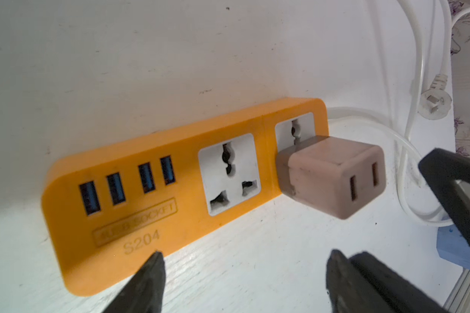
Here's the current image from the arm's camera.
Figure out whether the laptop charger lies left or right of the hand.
right

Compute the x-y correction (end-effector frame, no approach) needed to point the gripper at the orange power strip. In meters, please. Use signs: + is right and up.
[-0.050, +0.007]

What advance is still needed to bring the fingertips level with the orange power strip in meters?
0.018

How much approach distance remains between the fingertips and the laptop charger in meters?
0.035

